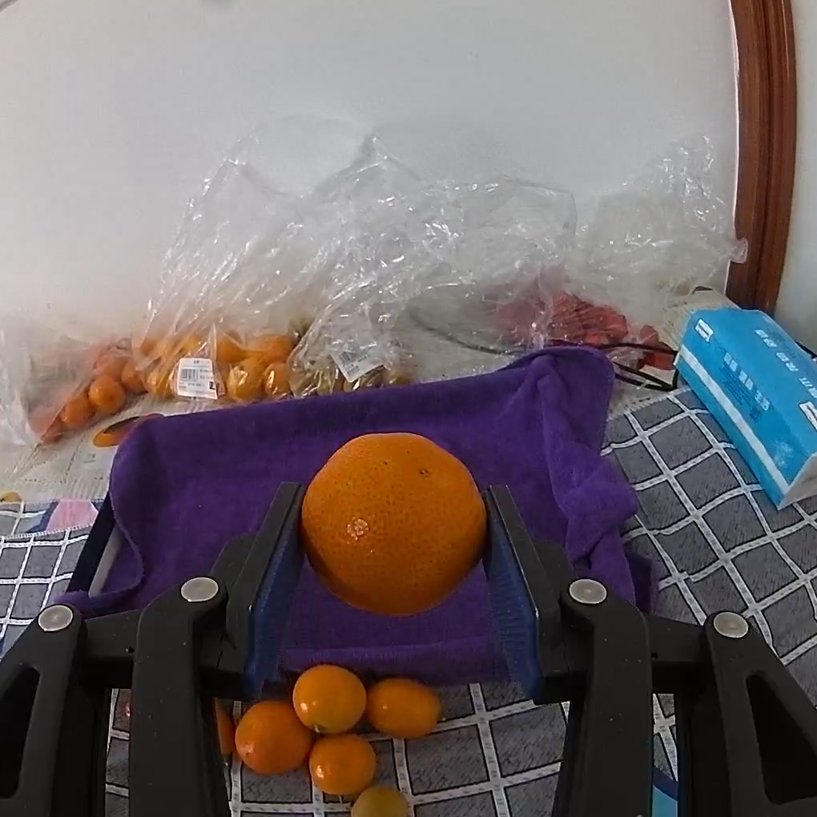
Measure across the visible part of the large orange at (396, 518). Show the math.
True size ≈ 3.9 cm
Edges: (335, 593), (449, 453)
Size in pixels = √((449 − 335)² + (593 − 453)²) = 181 px
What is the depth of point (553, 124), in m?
0.433
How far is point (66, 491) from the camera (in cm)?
36.9
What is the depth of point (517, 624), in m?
0.076
